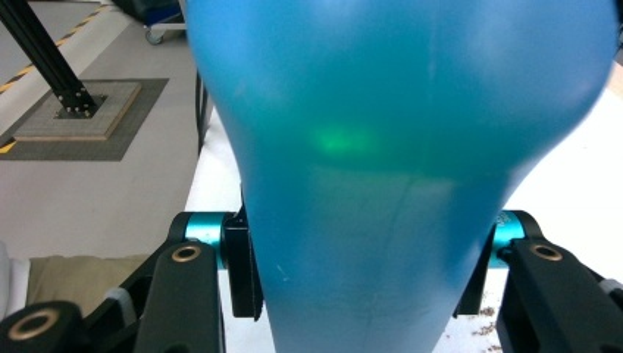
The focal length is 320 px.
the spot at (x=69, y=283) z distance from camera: 0.354 meters
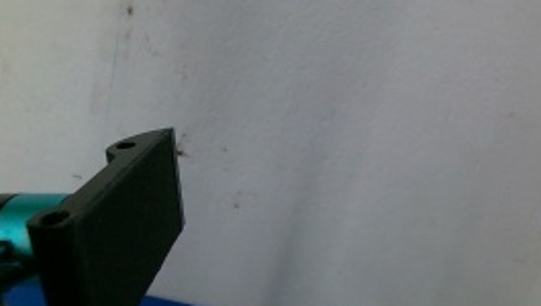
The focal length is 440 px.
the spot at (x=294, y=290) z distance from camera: 0.249 meters
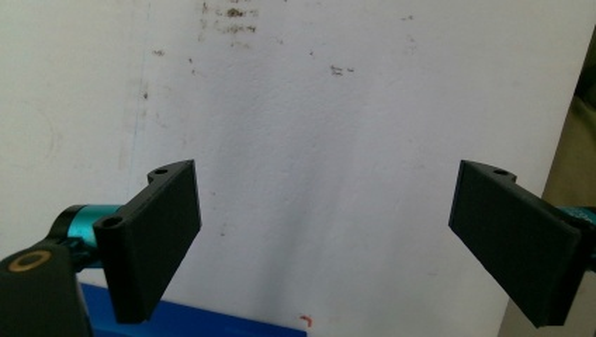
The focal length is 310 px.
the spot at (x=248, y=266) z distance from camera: 0.229 meters
